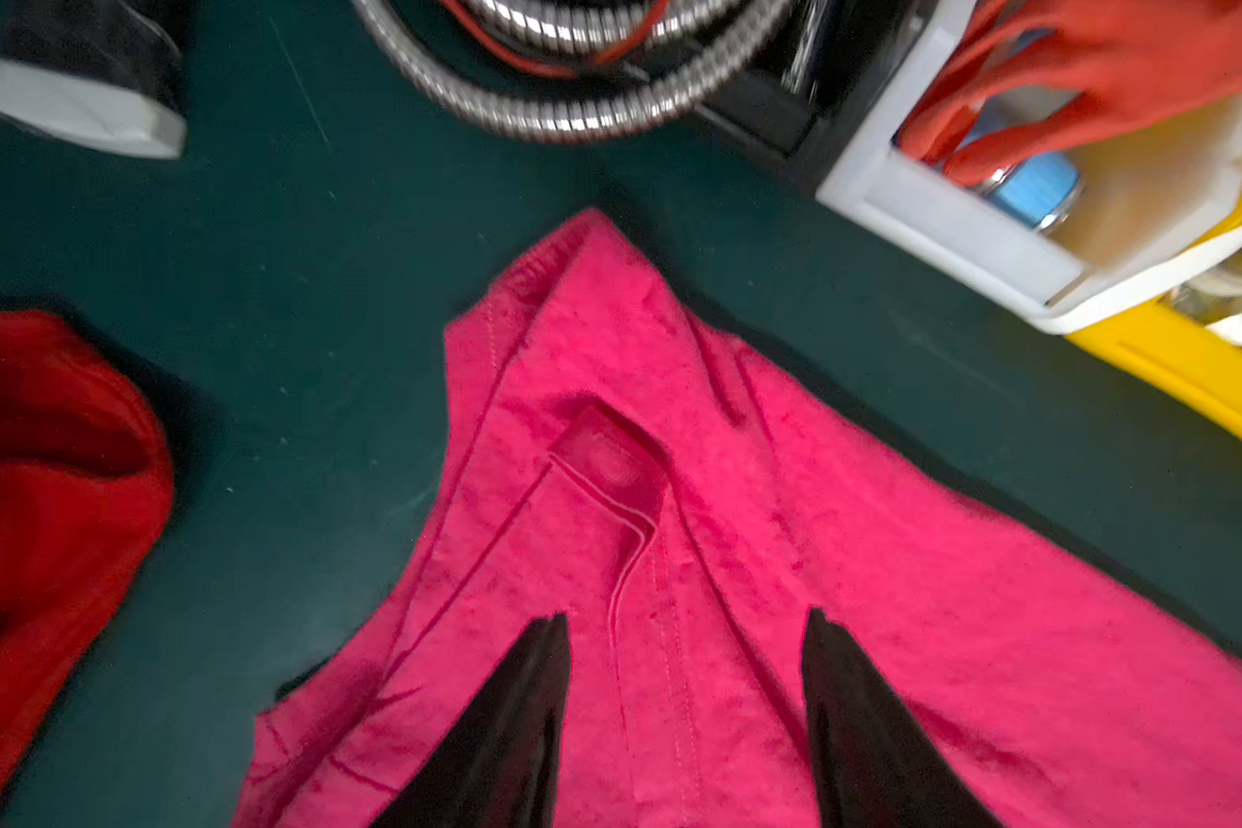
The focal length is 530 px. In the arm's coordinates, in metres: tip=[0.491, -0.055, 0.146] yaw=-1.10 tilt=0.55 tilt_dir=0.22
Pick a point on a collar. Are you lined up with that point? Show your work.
Collar: pixel (602, 459)
Where the gripper would land: (646, 512)
Offset right in the picture ≈ -0.017 m
Offset up in the picture ≈ 0.019 m
Picture right, in the arm's axes = (cos(yaw), sin(yaw)) = (cos(-1.10), sin(-1.10)) = (0.454, -0.891)
Picture up, in the arm's axes = (-sin(yaw), cos(yaw)) = (0.891, 0.454)
Move = offset right × picture right + offset up × picture up = -0.017 × (0.454, -0.891) + 0.019 × (0.891, 0.454) = (0.009, 0.024) m
Goal = tip + move = (0.491, -0.055) + (0.009, 0.024) = (0.500, -0.031) m
Distance to move = √(0.009² + 0.024²) = 0.026 m
Lined up (within 0.02 m)? 0.026 ≥ 0.02, so no
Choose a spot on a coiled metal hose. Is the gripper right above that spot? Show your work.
Coiled metal hose: pixel (577, 118)
Where the gripper would land: (646, 512)
Offset right in the picture ≈ -0.025 m
Offset up in the picture ≈ 0.131 m
Picture right, in the arm's axes = (cos(yaw), sin(yaw)) = (cos(-1.10), sin(-1.10)) = (0.454, -0.891)
Picture up, in the arm's axes = (-sin(yaw), cos(yaw)) = (0.891, 0.454)
Move = offset right × picture right + offset up × picture up = -0.025 × (0.454, -0.891) + 0.131 × (0.891, 0.454) = (0.105, 0.082) m
Goal = tip + move = (0.491, -0.055) + (0.105, 0.082) = (0.596, 0.027) m
Distance to move = √(0.105² + 0.082²) = 0.133 m
Lined up (within 0.02 m)? 0.133 ≥ 0.02, so no
